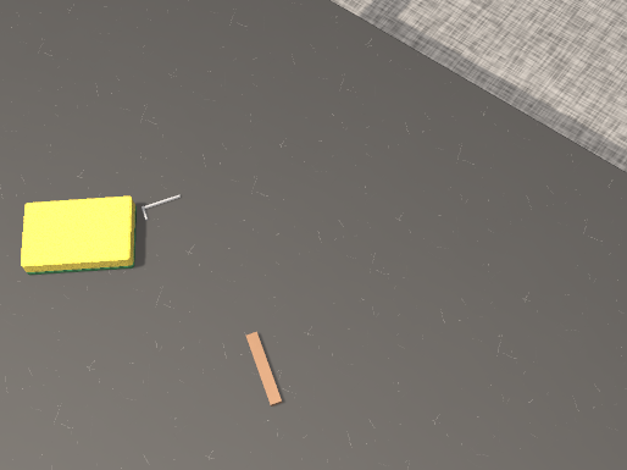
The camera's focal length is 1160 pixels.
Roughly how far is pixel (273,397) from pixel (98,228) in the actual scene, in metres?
0.260
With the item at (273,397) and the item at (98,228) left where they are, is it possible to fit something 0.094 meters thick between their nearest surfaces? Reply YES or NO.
YES
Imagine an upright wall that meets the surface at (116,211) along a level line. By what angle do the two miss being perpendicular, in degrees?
0
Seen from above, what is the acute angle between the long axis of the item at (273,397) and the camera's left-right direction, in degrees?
71
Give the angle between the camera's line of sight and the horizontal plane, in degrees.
63
